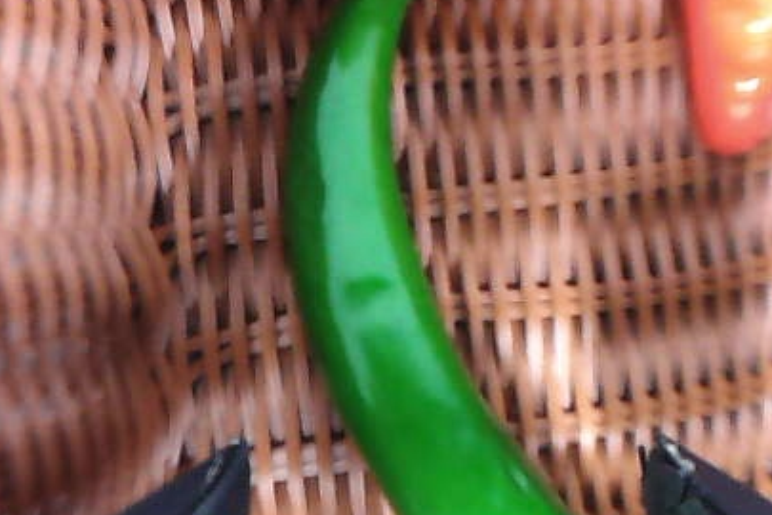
left/right + up/down from the gripper axis to the basket at 20,216
Roughly is fine. Say it as you would aloud.
Answer: Left by six centimetres, then up by four centimetres.
Does pointing the jaws straight at the pepper at 401,351 require an upward or a downward shift in the gripper camera image?
Answer: Up.
